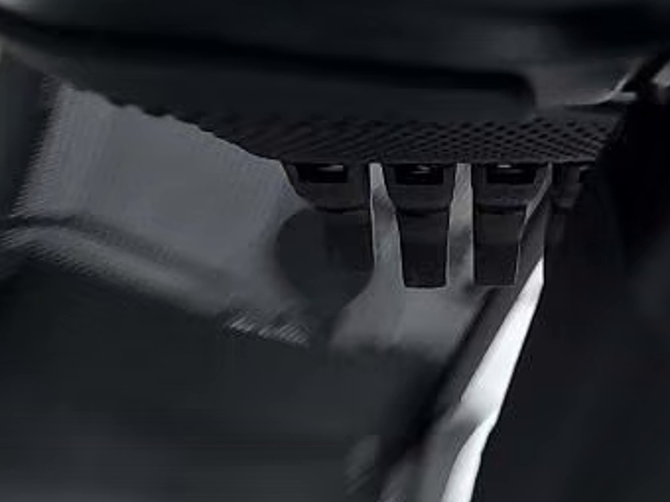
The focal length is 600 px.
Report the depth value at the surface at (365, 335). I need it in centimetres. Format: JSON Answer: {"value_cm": 54.2}
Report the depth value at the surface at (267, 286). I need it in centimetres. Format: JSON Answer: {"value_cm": 51.6}
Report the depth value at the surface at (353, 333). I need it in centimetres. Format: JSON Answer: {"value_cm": 54.0}
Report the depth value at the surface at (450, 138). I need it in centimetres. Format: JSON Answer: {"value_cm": 7.9}
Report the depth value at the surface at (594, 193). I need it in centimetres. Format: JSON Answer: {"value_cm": 6.2}
